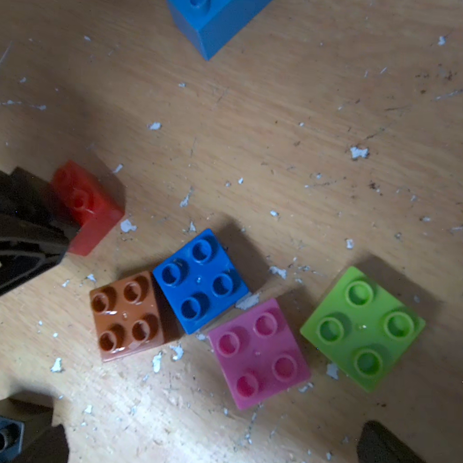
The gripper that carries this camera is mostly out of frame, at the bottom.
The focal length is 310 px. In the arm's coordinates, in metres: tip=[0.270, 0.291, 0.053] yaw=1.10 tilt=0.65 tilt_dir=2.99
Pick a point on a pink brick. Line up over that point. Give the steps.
Pink brick: pixel (259, 352)
Spot straight below the gripper: (230, 401)
Error right in the picture ~ 0.015 m
Error up in the picture ~ 0.022 m
Picture right, in the arm's axes = (cos(yaw), sin(yaw)) = (cos(1.10), sin(1.10)) = (0.454, 0.891)
Picture up, in the arm's axes = (-sin(yaw), cos(yaw)) = (-0.891, 0.454)
Move = error right * picture right + error up * picture up = 0.015 * (0.454, 0.891) + 0.022 * (-0.891, 0.454) = (-0.013, 0.023) m
Goal = tip + move = (0.270, 0.291) + (-0.013, 0.023) = (0.257, 0.314) m
Length of the move = sqrt((-0.013)**2 + 0.023**2) = 0.026 m
Lined up before moving (within 0.02 m)? 0.026 >= 0.02, so no
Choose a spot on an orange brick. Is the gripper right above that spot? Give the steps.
Orange brick: pixel (126, 318)
Spot straight below the gripper: (230, 401)
Error right in the picture ~ -0.043 m
Error up in the picture ~ 0.034 m
Picture right, in the arm's axes = (cos(yaw), sin(yaw)) = (cos(1.10), sin(1.10)) = (0.454, 0.891)
Picture up, in the arm's axes = (-sin(yaw), cos(yaw)) = (-0.891, 0.454)
Move = error right * picture right + error up * picture up = -0.043 * (0.454, 0.891) + 0.034 * (-0.891, 0.454) = (-0.050, -0.023) m
Goal = tip + move = (0.270, 0.291) + (-0.050, -0.023) = (0.220, 0.268) m
Length of the move = sqrt((-0.050)**2 + (-0.023)**2) = 0.055 m
Lined up (within 0.02 m)? 0.055 >= 0.02, so no
